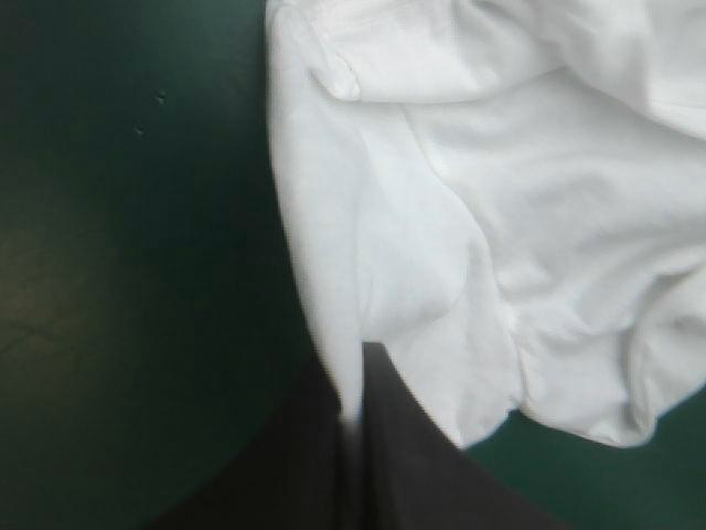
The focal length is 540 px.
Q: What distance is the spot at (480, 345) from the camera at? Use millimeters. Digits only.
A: 241
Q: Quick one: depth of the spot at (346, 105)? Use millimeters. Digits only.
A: 204
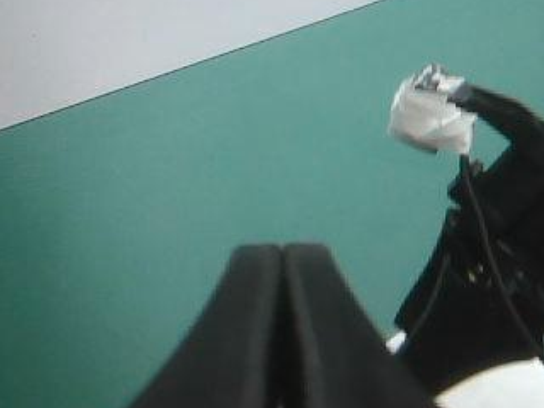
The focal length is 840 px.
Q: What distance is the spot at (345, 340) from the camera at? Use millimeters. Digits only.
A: 92
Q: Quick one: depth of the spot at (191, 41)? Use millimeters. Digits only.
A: 2120
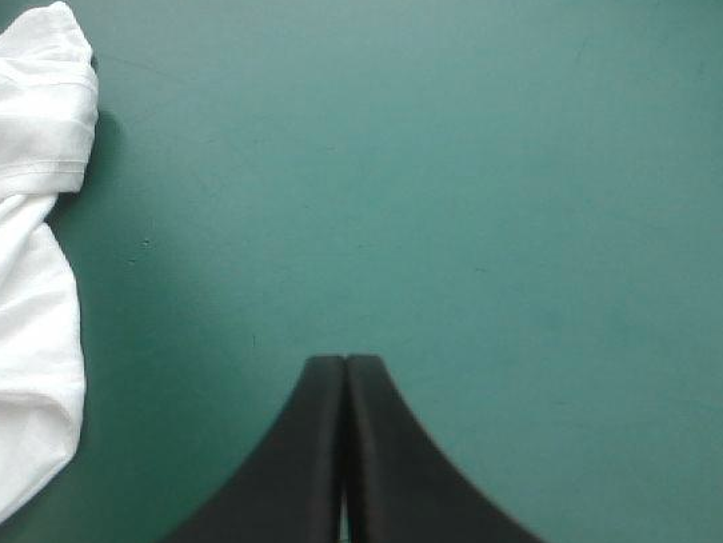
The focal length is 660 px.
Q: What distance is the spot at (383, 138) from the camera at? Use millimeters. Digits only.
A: 369
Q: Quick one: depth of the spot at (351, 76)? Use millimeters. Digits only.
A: 403
